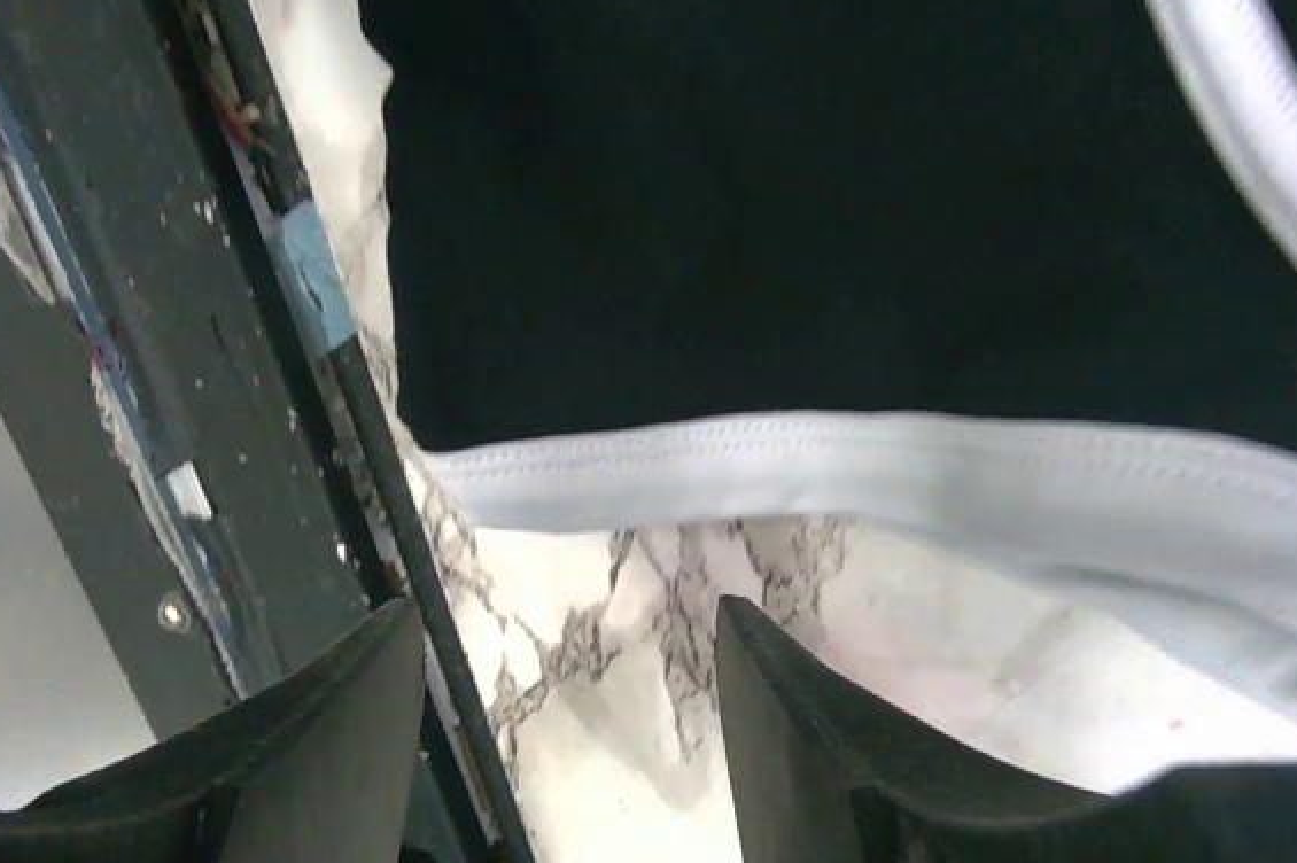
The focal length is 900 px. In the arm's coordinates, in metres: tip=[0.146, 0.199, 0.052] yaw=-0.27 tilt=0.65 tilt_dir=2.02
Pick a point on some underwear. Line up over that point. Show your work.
Underwear: at (850, 469)
Where the gripper would land: (663, 526)
Error right in the image ≈ 0.038 m
Error up in the image ≈ 0.021 m
Image right, in the arm's axes = (cos(yaw), sin(yaw)) = (cos(-0.27), sin(-0.27)) = (0.964, -0.267)
Image up, in the arm's axes = (-sin(yaw), cos(yaw)) = (0.267, 0.964)
Move = error right × image right + error up × image up = 0.038 × (0.964, -0.267) + 0.021 × (0.267, 0.964) = (0.042, 0.010) m
New position = tip + move = (0.146, 0.199) + (0.042, 0.010) = (0.188, 0.209) m
Length of the move = √(0.042² + 0.010²) = 0.043 m
Lined up before the move (within 0.02 m)? 0.043 ≥ 0.02, so no
